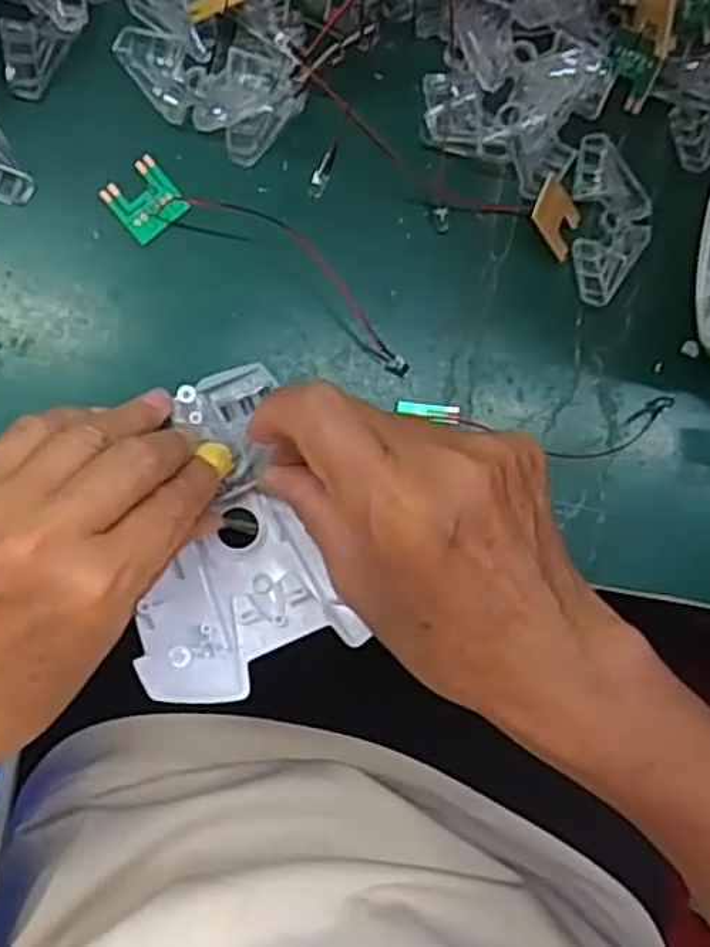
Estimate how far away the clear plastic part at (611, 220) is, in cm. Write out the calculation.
Edge pixels: (605, 133), (605, 306)
Physical span ~ 7.1 cm
Span in the image = 306 - 133 = 173 px
Focal length ~ 840 px
Distance = focal length * physical span / span in the image = 840 * 7.1 / 173 = 34.5 cm
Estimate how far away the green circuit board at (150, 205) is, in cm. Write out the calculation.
Edge pixels: (109, 182), (156, 238)
Physical span ~ 2.8 cm
Span in the image = sqrt((156 - 109)**2 + (238 - 182)**2) = 73 px
Distance = focal length * physical span / span in the image = 840 * 2.8 / 73 = 32.2 cm
